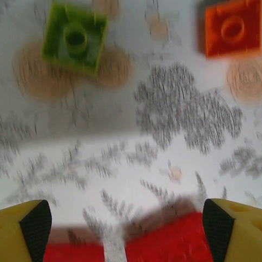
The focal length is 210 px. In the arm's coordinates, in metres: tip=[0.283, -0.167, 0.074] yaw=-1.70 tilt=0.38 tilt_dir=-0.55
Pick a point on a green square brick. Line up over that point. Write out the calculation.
Green square brick: at (75, 37)
Spot straight below the gripper: (113, 170)
Gap right in the image ≈ -0.022 m
Gap up in the image ≈ 0.085 m
Image right, in the arm's axes = (cos(yaw), sin(yaw)) = (cos(-1.70), sin(-1.70)) = (-0.129, -0.992)
Image up, in the arm's axes = (-sin(yaw), cos(yaw)) = (0.992, -0.129)
Move = gap right * image right + gap up * image up = -0.022 * (-0.129, -0.992) + 0.085 * (0.992, -0.129) = (0.087, 0.011) m
Target = tip + move = (0.283, -0.167) + (0.087, 0.011) = (0.370, -0.156) m
Length of the move = sqrt(0.087^2 + 0.011^2) = 0.088 m
Already lined up (within 0.02 m)? 0.088 >= 0.02, so no
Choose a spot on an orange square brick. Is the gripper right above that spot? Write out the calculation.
Orange square brick: at (233, 28)
Spot straight below the gripper: (113, 170)
Gap right in the image ≈ 0.076 m
Gap up in the image ≈ 0.094 m
Image right, in the arm's axes = (cos(yaw), sin(yaw)) = (cos(-1.70), sin(-1.70)) = (-0.129, -0.992)
Image up, in the arm's axes = (-sin(yaw), cos(yaw)) = (0.992, -0.129)
Move = gap right * image right + gap up * image up = 0.076 * (-0.129, -0.992) + 0.094 * (0.992, -0.129) = (0.083, -0.088) m
Target = tip + move = (0.283, -0.167) + (0.083, -0.088) = (0.366, -0.255) m
Length of the move = sqrt(0.083^2 + (-0.088)^2) = 0.121 m
Lined up (within 0.02 m)? 0.121 >= 0.02, so no
